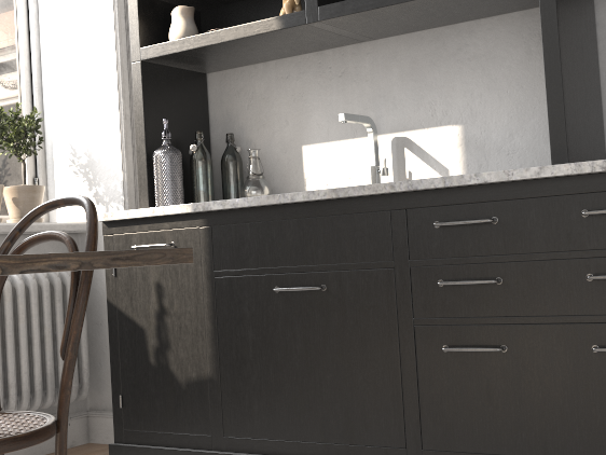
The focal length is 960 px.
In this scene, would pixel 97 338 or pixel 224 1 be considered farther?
pixel 97 338

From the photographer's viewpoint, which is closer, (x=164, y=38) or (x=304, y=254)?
(x=304, y=254)

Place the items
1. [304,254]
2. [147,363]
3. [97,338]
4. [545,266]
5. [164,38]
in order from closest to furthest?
[545,266]
[304,254]
[147,363]
[164,38]
[97,338]

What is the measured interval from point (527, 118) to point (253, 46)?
102cm

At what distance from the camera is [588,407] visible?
2.52 metres

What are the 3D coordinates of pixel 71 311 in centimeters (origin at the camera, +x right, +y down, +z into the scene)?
(-47, 17, 194)

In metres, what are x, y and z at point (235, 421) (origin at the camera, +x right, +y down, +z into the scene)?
(-0.22, 0.64, 3.15)

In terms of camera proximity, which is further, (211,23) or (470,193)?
(211,23)

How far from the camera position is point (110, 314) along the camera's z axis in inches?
136

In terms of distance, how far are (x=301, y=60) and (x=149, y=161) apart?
707mm

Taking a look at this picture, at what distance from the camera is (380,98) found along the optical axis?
11.6 feet

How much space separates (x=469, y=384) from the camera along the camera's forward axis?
270 cm

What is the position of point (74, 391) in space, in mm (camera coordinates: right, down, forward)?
(-924, 666, 3871)

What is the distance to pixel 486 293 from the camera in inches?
105

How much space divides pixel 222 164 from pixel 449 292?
4.37 ft

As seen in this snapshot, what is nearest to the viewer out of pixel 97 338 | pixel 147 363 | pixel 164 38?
pixel 147 363

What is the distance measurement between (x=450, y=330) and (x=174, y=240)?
41.4 inches

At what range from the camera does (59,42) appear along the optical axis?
4.25 metres

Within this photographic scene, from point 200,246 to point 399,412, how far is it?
2.91 ft

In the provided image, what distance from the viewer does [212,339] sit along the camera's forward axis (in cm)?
319

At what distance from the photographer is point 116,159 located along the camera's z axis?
160 inches

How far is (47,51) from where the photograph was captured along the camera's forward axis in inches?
169

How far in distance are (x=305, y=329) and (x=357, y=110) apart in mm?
978
